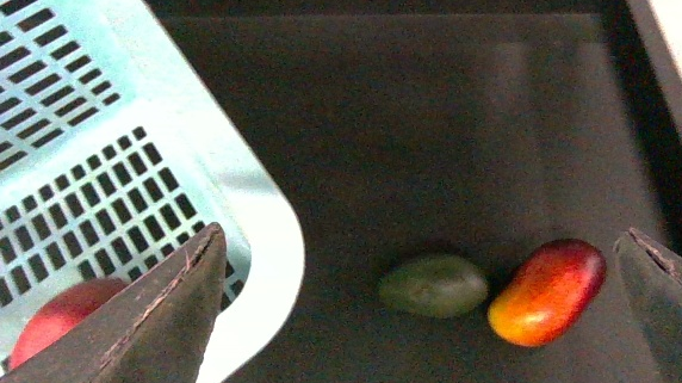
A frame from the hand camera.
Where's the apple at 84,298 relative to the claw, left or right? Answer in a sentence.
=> To grasp the apple at 84,298, the jaws have to slide left.
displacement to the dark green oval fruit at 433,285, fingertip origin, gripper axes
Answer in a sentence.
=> My fingers reach the dark green oval fruit at 433,285 once I move 1.5 inches right, 10.0 inches down and 8.8 inches forward.
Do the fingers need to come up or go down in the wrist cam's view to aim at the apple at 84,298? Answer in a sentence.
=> In image space, the end effector points at the apple at 84,298 after moving down.
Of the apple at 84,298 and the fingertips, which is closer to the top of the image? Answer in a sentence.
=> The fingertips are nearer the top of the image than the apple at 84,298.
